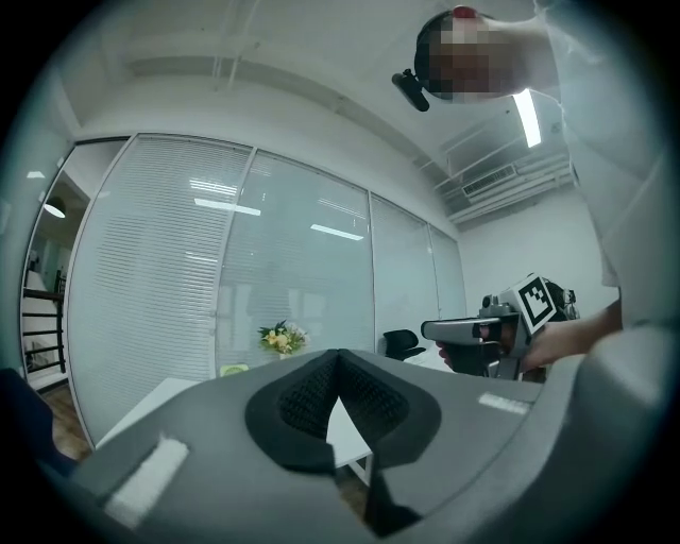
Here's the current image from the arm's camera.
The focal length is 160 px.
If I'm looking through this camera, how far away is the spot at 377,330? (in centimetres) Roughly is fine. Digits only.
119
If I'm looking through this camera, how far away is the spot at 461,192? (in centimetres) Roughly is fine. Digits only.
235
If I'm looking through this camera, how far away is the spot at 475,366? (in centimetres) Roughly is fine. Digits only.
18
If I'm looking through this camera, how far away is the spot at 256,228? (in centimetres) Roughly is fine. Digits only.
89
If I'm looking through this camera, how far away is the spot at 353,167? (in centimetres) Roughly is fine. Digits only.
145
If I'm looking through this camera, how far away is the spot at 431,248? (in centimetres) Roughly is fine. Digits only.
190
